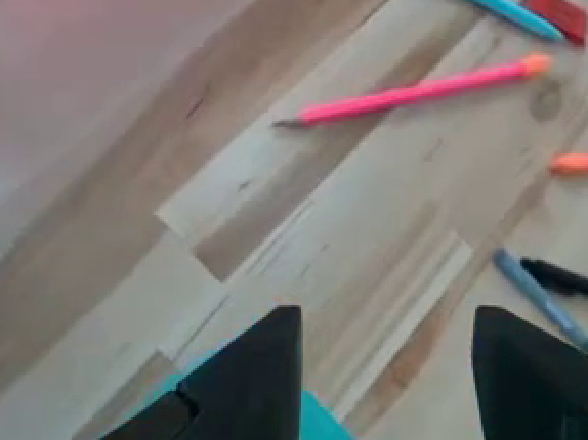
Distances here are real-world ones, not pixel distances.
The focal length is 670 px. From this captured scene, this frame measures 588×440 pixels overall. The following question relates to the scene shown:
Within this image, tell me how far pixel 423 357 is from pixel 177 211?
0.145 meters

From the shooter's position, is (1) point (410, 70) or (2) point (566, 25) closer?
(1) point (410, 70)

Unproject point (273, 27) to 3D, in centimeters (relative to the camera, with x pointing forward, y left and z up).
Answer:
(33.6, 1.0, 9.7)

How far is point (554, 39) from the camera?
0.406 m

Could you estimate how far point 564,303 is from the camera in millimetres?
378

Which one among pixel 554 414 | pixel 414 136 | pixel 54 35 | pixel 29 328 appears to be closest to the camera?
pixel 554 414

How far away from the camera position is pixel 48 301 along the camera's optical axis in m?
0.280

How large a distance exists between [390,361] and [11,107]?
0.210m

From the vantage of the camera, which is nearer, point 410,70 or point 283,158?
point 283,158

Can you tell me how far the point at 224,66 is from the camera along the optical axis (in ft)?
1.062

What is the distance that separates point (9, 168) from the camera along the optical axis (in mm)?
282

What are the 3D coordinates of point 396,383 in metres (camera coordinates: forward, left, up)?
(0.332, -0.052, -0.083)

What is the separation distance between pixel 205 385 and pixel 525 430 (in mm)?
41

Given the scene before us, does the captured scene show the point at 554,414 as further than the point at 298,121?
No

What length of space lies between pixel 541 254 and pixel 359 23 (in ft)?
0.552

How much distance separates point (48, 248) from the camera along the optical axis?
28.3 cm

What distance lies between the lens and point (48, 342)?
277mm

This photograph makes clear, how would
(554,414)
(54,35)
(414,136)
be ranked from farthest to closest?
(414,136), (54,35), (554,414)

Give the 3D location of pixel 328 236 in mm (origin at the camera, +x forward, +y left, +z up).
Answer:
(330, -18, -8)

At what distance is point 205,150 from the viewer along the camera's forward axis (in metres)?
0.314

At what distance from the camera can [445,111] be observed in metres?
0.367

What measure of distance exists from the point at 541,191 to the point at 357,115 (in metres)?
0.126

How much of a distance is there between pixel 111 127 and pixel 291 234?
0.315ft
